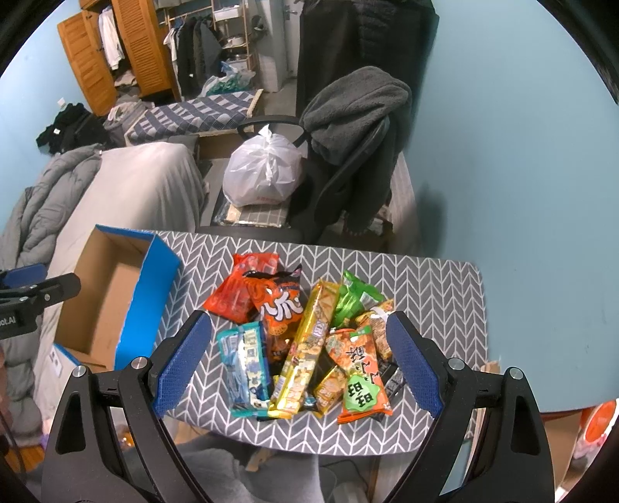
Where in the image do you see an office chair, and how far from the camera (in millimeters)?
(348, 163), 441 millimeters

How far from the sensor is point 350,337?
12.58 inches

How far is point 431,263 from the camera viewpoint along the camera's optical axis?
1.455 ft

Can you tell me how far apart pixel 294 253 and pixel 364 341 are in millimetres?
222

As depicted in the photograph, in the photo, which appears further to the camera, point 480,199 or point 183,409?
point 480,199

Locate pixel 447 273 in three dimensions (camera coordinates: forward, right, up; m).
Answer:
(0.431, 0.307, -0.047)

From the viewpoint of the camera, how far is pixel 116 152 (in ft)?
3.70

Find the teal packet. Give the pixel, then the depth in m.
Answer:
(246,368), 0.335 m

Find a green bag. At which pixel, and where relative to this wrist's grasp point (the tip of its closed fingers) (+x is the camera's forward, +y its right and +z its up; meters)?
(354, 298), offset (0.239, 0.085, -0.039)

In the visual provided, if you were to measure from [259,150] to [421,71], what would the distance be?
739 mm

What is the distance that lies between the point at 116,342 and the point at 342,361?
1.523 ft

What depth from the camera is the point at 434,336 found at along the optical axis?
1.226ft

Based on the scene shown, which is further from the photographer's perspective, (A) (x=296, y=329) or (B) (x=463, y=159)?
(B) (x=463, y=159)

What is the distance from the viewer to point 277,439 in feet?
1.00

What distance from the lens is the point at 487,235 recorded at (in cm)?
41.4

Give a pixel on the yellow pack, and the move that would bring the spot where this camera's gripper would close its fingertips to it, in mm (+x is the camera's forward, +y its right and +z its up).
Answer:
[308,352], offset (181, 10, -104)

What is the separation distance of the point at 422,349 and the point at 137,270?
22.14 inches

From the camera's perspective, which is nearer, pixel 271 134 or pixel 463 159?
pixel 463 159

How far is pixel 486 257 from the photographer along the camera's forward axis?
41.3cm

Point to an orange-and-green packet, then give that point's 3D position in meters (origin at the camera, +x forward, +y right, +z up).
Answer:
(360, 372), at (0.287, 0.081, -0.163)

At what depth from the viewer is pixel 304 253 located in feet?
1.53

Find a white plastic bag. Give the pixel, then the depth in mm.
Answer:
(263, 174), 687 mm

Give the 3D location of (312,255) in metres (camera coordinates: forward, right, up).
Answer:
(0.463, 0.024, -0.009)
